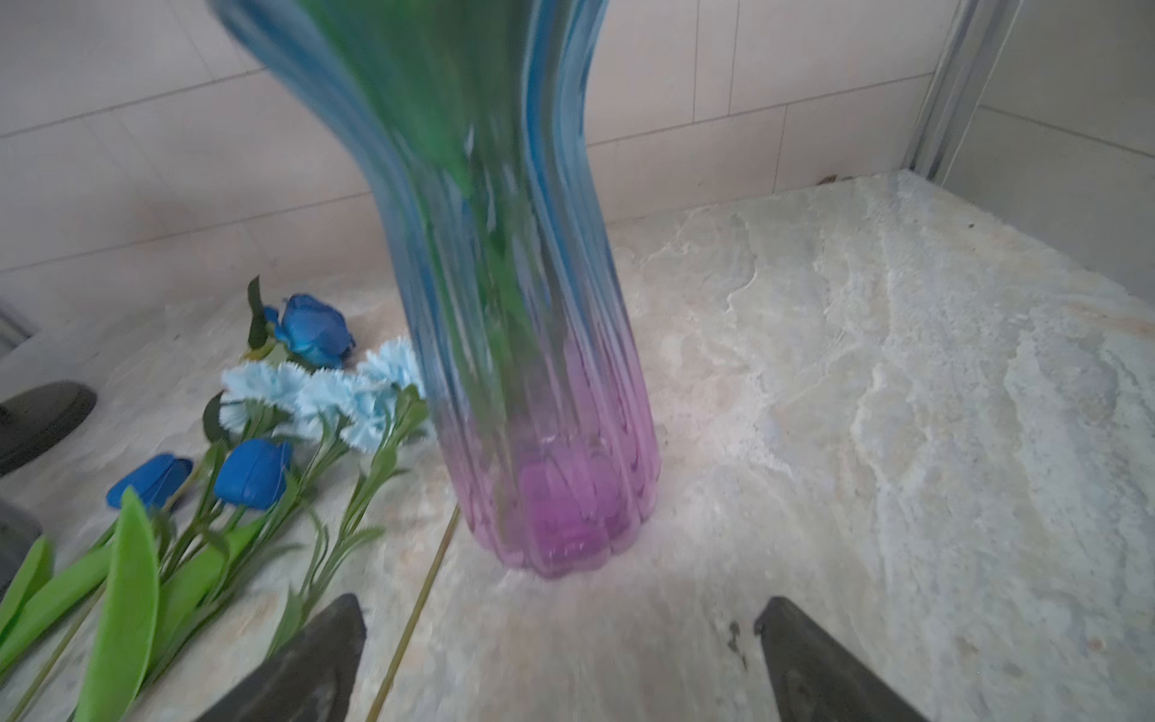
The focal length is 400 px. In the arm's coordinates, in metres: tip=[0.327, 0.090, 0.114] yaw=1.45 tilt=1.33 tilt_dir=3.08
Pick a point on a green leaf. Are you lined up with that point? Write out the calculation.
Green leaf: pixel (118, 657)
Spot straight below the gripper: (616, 718)
Offset right in the picture ≈ -0.230 m
Offset up in the picture ≈ 0.021 m
Picture right, in the arm's axes = (cos(yaw), sin(yaw)) = (cos(1.45), sin(1.45)) = (0.121, 0.993)
Picture up, in the arm's axes = (-sin(yaw), cos(yaw)) = (-0.993, 0.121)
Move = offset right * picture right + offset up * picture up = -0.230 * (0.121, 0.993) + 0.021 * (-0.993, 0.121) = (-0.049, -0.226) m
Target = tip + move = (0.327, 0.090) + (-0.049, -0.226) = (0.278, -0.136) m
Length of the move = sqrt((-0.049)^2 + (-0.226)^2) = 0.231 m
Lined up (within 0.02 m)? 0.231 >= 0.02, so no
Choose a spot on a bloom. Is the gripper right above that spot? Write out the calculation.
Bloom: pixel (310, 329)
Spot straight below the gripper: (616, 718)
Offset right in the picture ≈ -0.226 m
Offset up in the picture ≈ 0.235 m
Picture right, in the arm's axes = (cos(yaw), sin(yaw)) = (cos(1.45), sin(1.45)) = (0.121, 0.993)
Picture up, in the arm's axes = (-sin(yaw), cos(yaw)) = (-0.993, 0.121)
Move = offset right * picture right + offset up * picture up = -0.226 * (0.121, 0.993) + 0.235 * (-0.993, 0.121) = (-0.261, -0.196) m
Target = tip + move = (0.327, 0.090) + (-0.261, -0.196) = (0.066, -0.106) m
Length of the move = sqrt((-0.261)^2 + (-0.196)^2) = 0.326 m
Lined up (within 0.02 m)? 0.326 >= 0.02, so no
